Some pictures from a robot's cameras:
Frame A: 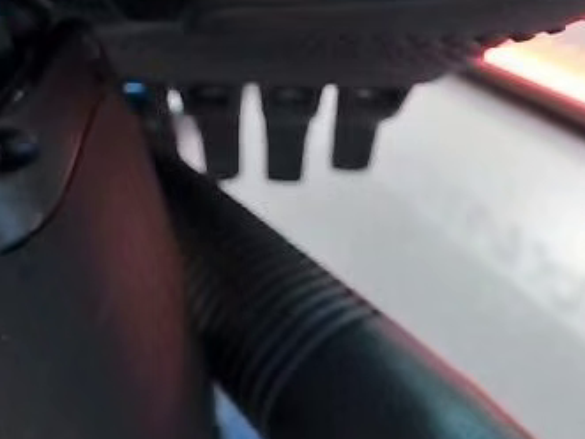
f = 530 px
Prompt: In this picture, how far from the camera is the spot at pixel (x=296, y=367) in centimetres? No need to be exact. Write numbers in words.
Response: Seven centimetres.

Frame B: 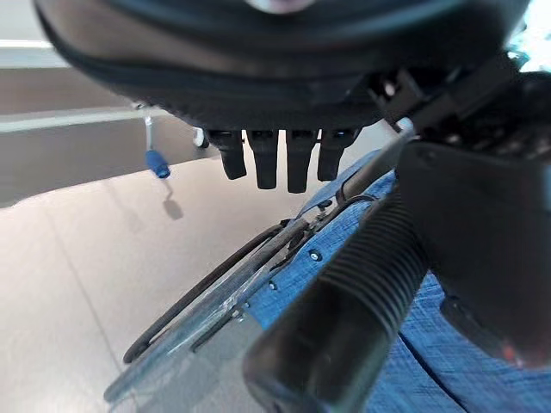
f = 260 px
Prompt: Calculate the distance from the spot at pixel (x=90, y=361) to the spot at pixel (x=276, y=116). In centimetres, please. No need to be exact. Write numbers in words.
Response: Forty-seven centimetres.

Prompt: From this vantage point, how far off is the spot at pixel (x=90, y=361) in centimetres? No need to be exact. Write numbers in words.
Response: Thirty-seven centimetres.

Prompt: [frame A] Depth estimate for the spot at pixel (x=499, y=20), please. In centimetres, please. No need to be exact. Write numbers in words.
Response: Seven centimetres.

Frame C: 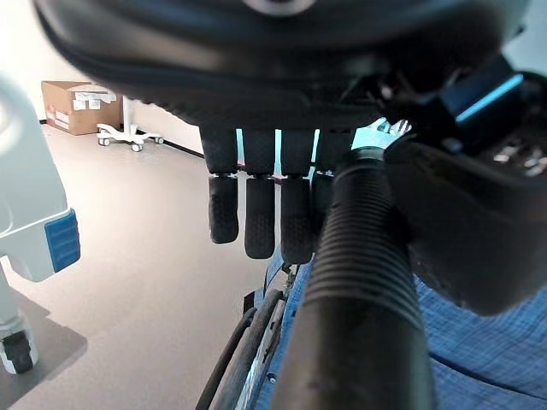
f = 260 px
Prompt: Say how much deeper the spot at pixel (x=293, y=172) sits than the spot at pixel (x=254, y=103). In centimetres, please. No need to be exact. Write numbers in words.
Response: Six centimetres.

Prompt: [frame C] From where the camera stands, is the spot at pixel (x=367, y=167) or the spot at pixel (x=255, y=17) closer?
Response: The spot at pixel (x=255, y=17).

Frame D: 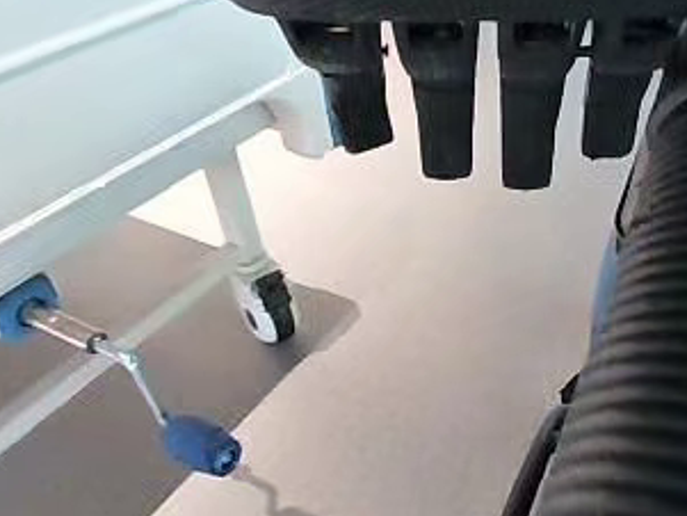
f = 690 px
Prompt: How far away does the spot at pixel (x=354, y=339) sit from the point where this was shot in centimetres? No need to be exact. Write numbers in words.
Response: Eighty-four centimetres.

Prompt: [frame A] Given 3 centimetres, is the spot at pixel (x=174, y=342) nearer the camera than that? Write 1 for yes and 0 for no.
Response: 0

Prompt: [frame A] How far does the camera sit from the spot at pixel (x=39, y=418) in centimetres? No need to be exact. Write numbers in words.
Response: Six centimetres.

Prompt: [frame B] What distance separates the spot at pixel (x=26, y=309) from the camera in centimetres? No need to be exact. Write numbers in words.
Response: Thirty-seven centimetres.

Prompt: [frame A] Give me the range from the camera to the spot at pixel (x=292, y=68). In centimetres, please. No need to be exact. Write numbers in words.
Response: Eight centimetres.

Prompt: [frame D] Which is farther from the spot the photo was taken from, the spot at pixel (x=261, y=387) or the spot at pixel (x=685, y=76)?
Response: The spot at pixel (x=261, y=387).

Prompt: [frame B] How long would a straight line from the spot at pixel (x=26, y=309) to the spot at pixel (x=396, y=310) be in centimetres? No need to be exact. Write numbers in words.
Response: Fifty-one centimetres.

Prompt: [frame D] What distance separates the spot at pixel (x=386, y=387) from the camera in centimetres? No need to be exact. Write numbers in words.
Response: Seventy-eight centimetres.

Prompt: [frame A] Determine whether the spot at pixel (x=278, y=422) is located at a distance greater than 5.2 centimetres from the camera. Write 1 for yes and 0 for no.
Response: 1

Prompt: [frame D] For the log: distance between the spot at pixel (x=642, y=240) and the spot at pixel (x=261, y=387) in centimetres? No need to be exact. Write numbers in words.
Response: Seventy-six centimetres.

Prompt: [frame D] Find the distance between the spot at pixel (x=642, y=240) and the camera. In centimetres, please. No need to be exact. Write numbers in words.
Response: Six centimetres.

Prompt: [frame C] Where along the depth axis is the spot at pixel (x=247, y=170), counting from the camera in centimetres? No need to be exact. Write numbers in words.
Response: Twelve centimetres.

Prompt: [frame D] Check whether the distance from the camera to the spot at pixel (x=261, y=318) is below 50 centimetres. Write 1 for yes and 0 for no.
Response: 0

